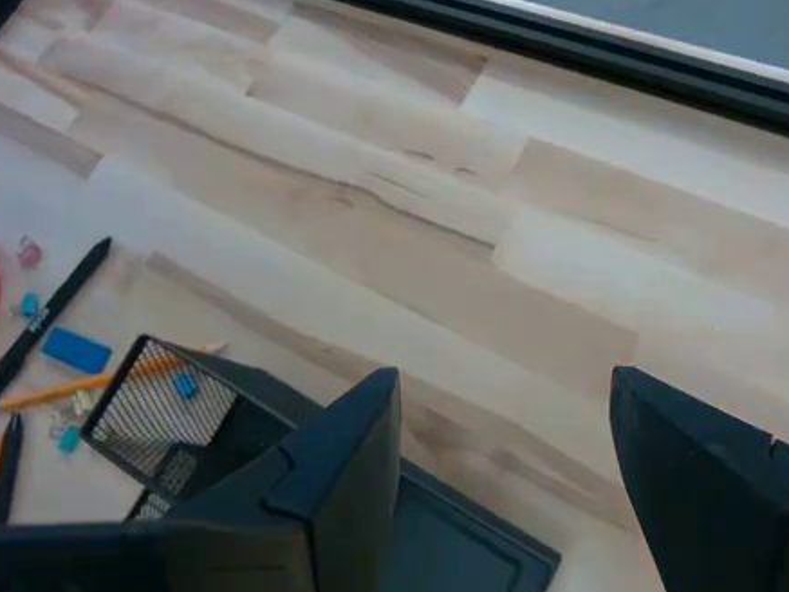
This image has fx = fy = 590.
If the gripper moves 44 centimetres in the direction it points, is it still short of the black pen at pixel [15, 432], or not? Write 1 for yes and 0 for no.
0
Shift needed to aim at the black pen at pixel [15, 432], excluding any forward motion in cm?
left: 30.6 / down: 16.6
